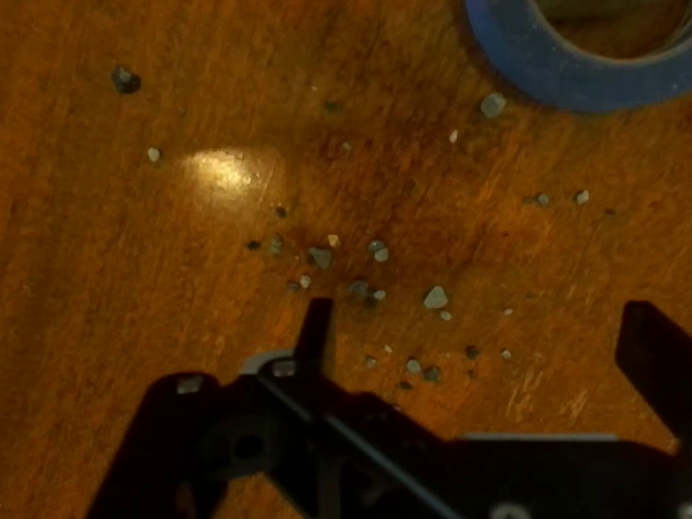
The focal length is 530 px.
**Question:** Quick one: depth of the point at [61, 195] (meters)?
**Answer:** It's 0.218 m away.

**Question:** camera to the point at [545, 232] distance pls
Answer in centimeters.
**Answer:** The depth is 21.7 cm.

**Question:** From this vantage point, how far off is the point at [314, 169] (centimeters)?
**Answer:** That's 21.3 cm.

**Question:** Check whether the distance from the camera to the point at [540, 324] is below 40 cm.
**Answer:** Yes

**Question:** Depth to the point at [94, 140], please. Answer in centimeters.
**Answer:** About 21.3 cm from the camera.

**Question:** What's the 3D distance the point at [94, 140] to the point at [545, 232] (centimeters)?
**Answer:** Around 18.5 cm, point to point.

